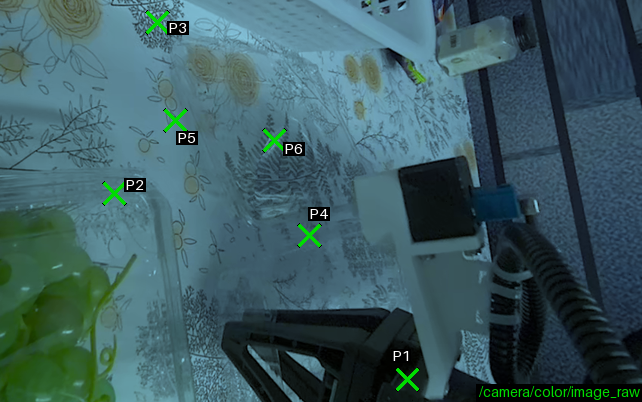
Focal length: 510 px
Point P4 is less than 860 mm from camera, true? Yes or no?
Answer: Yes
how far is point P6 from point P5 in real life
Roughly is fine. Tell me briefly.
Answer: Somewhere around 101 mm.
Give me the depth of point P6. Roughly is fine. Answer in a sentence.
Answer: That's 399 mm.
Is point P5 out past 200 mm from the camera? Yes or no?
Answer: Yes
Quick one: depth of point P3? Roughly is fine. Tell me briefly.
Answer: Somewhere near 311 mm.
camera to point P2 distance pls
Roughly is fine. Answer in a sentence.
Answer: It's about 268 mm away.
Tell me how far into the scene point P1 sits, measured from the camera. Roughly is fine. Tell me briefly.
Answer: Close to 245 mm.
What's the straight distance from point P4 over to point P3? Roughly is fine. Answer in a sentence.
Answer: My estimate is 198 mm.
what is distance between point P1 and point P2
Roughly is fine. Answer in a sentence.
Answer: It's about 166 mm.
